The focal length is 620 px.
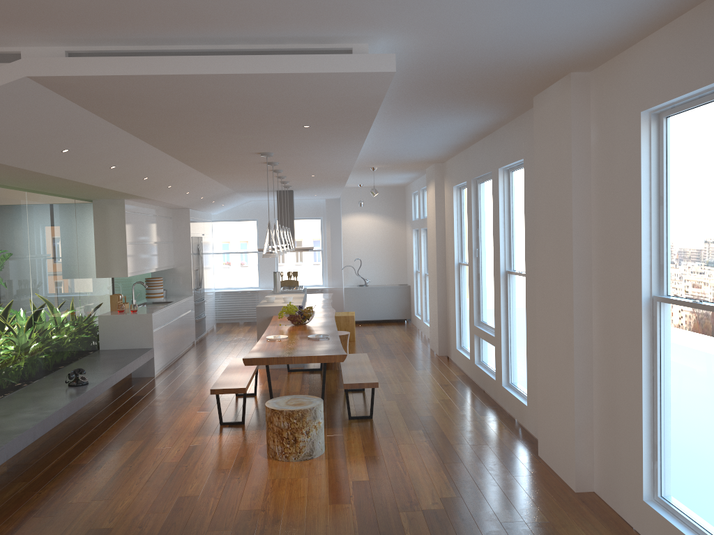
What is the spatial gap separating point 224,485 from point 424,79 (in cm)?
307

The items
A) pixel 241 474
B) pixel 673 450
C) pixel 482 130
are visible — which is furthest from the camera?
pixel 482 130

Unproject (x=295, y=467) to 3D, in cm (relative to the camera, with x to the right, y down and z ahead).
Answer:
(-46, 149, 462)

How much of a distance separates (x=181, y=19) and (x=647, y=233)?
260cm

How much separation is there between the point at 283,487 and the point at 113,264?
4.66 meters

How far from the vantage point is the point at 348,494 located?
4103mm

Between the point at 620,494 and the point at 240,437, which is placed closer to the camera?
the point at 620,494

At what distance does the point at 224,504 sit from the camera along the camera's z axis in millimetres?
3994

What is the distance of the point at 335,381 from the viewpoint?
7.36 metres

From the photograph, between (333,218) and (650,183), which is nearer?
(650,183)

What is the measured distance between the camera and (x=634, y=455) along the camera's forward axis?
137 inches

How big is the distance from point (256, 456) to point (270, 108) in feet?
8.83

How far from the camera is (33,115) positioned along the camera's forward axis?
11.6ft

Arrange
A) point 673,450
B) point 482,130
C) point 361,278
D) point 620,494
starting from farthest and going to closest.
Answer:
point 361,278 > point 482,130 > point 620,494 > point 673,450

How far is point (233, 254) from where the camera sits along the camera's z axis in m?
13.0

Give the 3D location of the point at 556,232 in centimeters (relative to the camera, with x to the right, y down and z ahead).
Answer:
(136, -24, 422)

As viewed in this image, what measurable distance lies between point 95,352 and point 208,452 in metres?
3.41

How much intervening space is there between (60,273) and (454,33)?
5372 millimetres

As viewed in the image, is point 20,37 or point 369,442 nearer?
point 20,37

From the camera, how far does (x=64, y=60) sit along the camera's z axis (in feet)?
9.84

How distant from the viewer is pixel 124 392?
710 centimetres

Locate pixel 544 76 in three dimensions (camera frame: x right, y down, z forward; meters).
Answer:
(1.22, -1.23, 4.00)

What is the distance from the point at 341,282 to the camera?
42.6 ft
